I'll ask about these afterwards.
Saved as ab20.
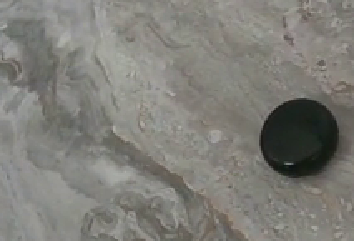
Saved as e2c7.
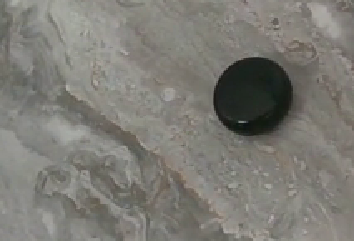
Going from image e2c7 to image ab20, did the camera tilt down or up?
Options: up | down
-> up
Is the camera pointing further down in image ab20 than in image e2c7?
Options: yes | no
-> no
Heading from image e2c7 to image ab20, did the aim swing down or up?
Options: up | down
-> up
